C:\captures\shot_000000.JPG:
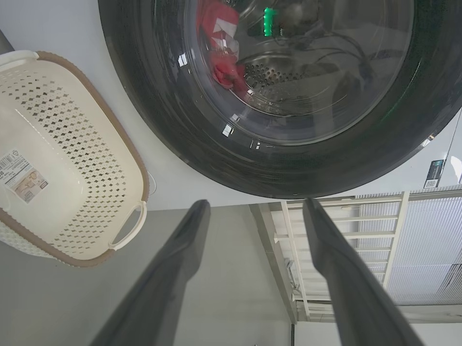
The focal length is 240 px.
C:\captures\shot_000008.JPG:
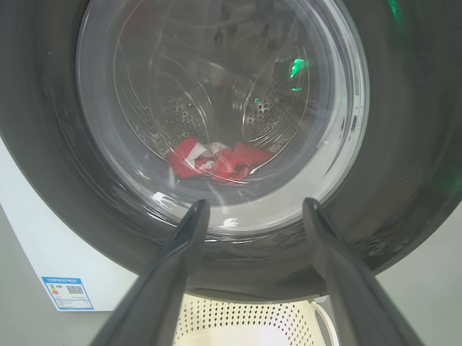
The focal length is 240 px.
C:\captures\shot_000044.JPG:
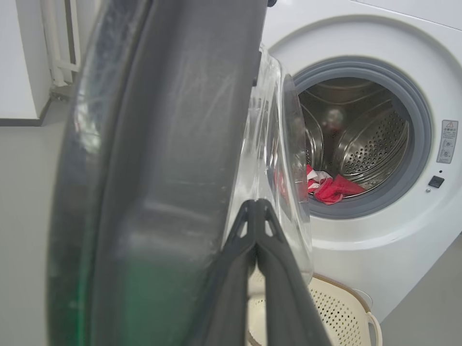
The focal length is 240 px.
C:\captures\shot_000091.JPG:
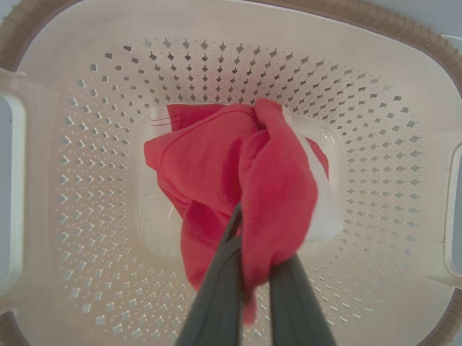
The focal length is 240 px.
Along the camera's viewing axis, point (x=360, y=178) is 19.1 cm out.
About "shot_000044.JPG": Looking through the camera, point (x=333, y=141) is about 81.6 cm away.
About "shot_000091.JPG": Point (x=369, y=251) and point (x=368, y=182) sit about 5.8 cm from each other.
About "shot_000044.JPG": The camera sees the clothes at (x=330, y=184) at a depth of 60.4 cm.
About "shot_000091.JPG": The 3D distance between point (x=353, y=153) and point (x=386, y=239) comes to 7.7 cm.
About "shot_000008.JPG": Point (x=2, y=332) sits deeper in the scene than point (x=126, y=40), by 17.6 cm.
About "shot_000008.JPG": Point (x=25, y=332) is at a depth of 48.3 cm.
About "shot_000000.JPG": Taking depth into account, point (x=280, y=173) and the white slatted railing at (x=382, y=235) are 162.4 cm apart.
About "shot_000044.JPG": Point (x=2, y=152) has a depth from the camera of 116.9 cm.
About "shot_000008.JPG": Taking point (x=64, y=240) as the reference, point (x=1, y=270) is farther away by 20.2 cm.
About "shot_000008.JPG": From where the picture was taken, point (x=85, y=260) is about 42.5 cm away.
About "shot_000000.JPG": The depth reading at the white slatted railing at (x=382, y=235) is 158.6 cm.
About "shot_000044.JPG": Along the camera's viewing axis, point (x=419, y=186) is 44.3 cm out.
